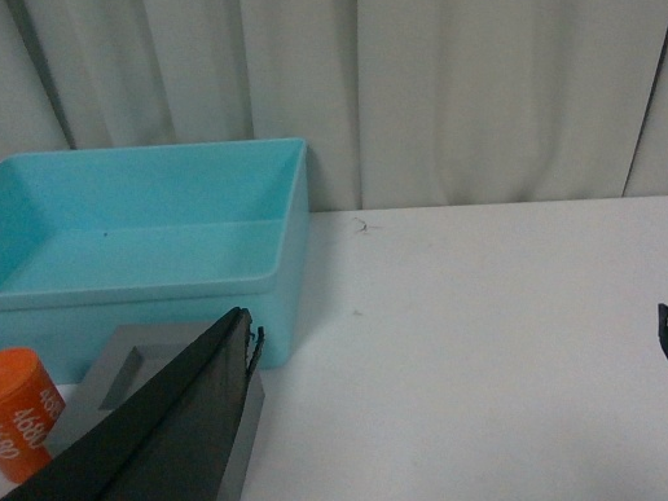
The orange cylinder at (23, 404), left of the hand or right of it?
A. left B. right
A. left
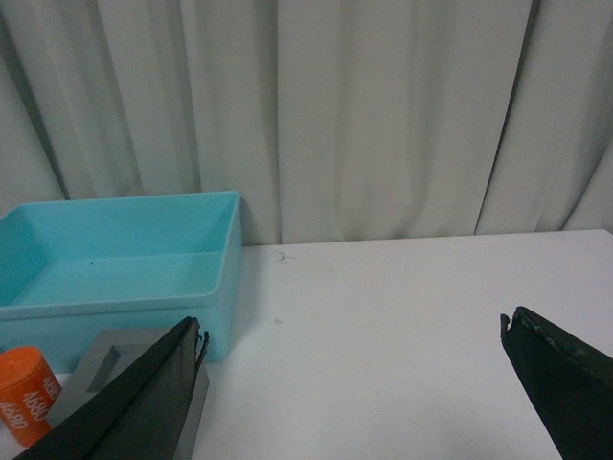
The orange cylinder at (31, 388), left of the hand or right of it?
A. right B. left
B. left
